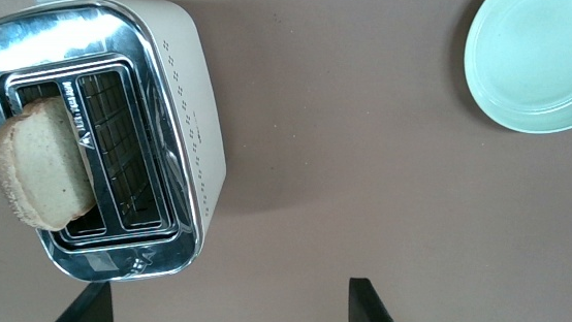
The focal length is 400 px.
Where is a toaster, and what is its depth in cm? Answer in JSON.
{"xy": [125, 65], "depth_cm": 30.4}
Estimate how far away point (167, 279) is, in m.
0.595
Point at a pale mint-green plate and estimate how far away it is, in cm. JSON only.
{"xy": [525, 60], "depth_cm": 46.1}
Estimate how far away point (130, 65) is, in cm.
30.4
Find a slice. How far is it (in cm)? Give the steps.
Position in the image: (38, 161)
Edge pixels: (22, 114), (60, 229)
Span in the image = sqrt((60 - 22)**2 + (229 - 114)**2) = 121 px
Actual span ~ 9.6 cm
Depth = focal length * actual span / span in the image = 400 * 9.6 / 121 = 31.7 cm
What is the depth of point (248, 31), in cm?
47.3
